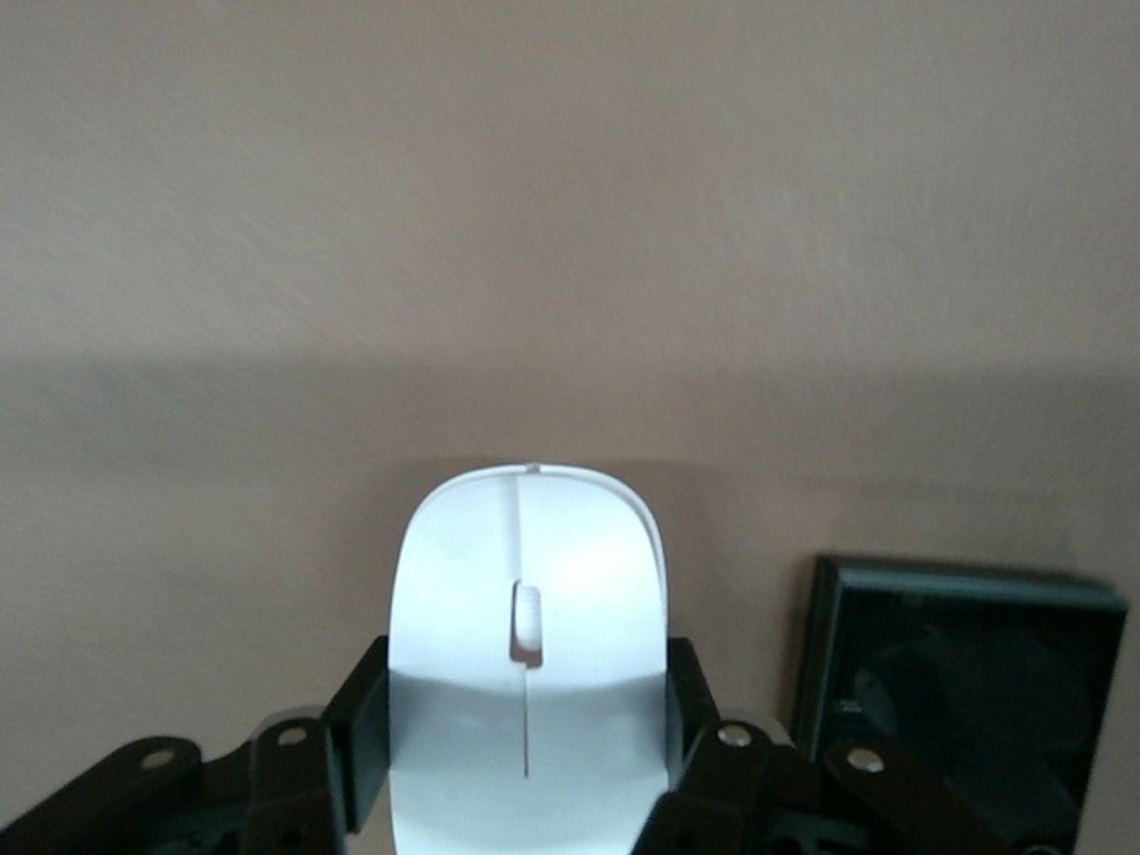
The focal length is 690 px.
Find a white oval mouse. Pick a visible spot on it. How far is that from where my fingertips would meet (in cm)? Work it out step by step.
Where the fingertips would meet: at (532, 696), depth ≈ 16.4 cm
White oval mouse: at (528, 633), depth ≈ 14.2 cm
Ahead = object depth - fingertip depth = 14.2 - 16.4 = -2.2 cm
Right of the fingertips ≈ 0.1 cm
Down from the fingertips ≈ -2.1 cm
Distance = √(ahead² + right² + down²) = √((-2.2)² + 0.1² + (-2.1)²) = 3.0 cm
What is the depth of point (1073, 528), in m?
0.177
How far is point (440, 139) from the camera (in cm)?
16.6
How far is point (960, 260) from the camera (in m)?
0.168
